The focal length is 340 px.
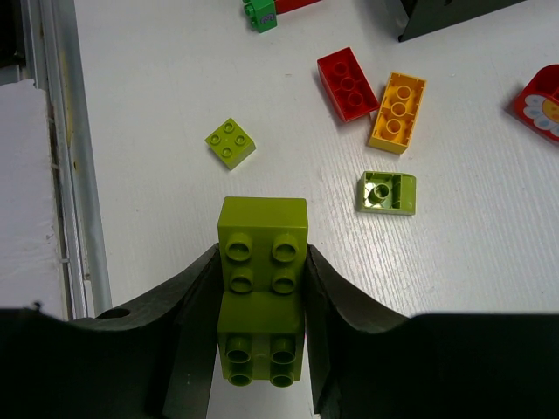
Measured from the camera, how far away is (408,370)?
0.039 meters

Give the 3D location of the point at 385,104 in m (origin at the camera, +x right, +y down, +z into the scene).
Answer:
(0.094, -0.098, 0.304)

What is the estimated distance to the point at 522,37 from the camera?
0.317 metres

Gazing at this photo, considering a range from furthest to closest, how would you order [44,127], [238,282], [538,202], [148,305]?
[44,127] → [538,202] → [238,282] → [148,305]

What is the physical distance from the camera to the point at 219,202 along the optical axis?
1.031 feet

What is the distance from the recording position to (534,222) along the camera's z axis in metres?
0.291

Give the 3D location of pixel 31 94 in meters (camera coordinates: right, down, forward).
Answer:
(-0.252, -0.122, 0.343)

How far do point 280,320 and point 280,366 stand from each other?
0.85 inches

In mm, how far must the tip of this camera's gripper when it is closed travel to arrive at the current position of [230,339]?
41

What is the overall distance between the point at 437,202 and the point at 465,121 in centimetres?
8.0

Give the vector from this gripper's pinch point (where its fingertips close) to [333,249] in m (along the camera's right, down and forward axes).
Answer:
(0.053, 0.014, 0.151)

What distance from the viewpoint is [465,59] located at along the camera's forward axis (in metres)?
0.318

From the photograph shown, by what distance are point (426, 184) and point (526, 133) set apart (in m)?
0.102

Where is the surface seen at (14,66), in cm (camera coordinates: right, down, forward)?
(-27.8, -15.5, 35.4)

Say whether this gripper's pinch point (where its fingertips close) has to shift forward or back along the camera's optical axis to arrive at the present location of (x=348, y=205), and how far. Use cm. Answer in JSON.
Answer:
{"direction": "forward", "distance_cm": 15.5}

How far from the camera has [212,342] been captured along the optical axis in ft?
0.378

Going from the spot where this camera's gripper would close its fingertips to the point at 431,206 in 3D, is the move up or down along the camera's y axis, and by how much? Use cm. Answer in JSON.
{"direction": "up", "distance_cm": 2.4}

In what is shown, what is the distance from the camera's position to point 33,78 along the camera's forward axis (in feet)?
1.147

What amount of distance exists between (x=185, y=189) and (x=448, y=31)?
0.957 feet

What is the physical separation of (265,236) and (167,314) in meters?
0.051

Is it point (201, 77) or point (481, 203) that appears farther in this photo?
point (201, 77)

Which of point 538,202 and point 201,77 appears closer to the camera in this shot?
point 538,202

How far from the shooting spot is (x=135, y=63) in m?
0.344

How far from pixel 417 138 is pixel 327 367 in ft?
0.919

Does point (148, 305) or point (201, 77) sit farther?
point (201, 77)

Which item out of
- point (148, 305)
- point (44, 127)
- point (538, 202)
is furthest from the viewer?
point (44, 127)

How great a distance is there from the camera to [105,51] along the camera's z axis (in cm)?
34.8
